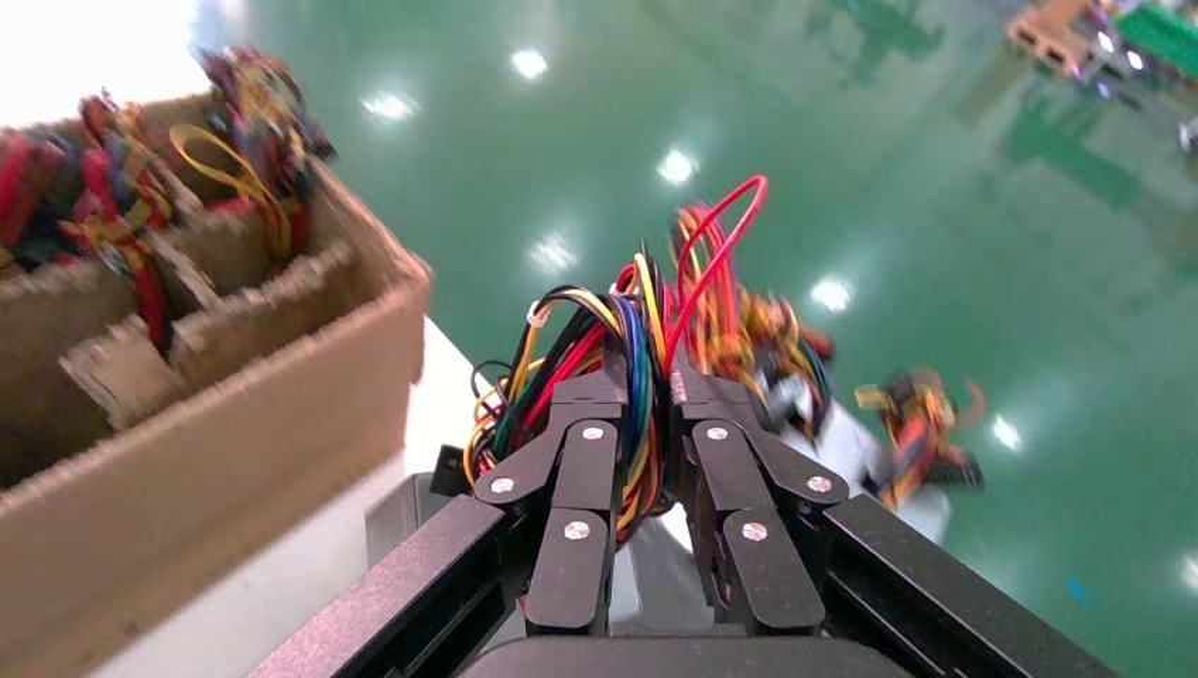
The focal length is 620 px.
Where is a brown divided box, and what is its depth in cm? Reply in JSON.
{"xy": [173, 486], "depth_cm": 38.5}
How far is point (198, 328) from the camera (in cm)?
40.5
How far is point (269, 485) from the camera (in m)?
0.479
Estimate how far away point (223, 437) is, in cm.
38.9
